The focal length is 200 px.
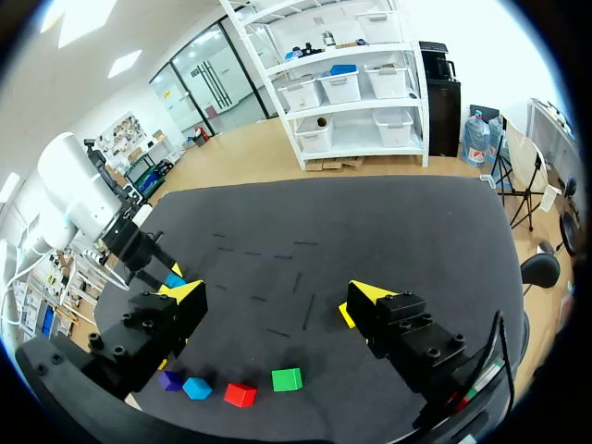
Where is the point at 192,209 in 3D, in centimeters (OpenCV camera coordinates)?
(-29.6, -2.0, 59.3)

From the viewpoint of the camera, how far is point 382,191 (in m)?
0.350

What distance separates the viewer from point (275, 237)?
1.247 feet

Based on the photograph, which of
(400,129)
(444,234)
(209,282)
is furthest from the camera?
(400,129)

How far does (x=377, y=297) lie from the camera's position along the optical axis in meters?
0.079

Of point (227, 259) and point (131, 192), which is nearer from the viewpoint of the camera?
point (227, 259)

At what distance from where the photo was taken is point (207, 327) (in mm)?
291

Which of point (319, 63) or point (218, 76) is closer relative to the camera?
point (319, 63)

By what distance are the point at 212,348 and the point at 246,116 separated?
405.0cm

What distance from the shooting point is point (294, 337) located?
237 millimetres

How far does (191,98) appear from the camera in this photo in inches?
137.97

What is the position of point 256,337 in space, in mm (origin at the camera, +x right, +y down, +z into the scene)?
(-40, 185, 254)

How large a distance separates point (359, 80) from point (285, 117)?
2.392ft

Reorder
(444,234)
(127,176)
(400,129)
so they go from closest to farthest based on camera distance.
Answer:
(444,234) → (400,129) → (127,176)

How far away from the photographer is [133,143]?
10.814 ft

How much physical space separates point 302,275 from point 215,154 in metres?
3.448

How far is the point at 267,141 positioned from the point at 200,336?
271.0 cm

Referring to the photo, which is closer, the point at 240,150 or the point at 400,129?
the point at 400,129

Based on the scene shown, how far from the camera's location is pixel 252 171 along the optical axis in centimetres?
222.9

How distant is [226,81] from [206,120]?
3.769 ft

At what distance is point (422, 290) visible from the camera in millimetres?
205

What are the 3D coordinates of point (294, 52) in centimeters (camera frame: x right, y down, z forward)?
(8.9, -128.3, 113.4)

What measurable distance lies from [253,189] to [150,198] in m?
3.913
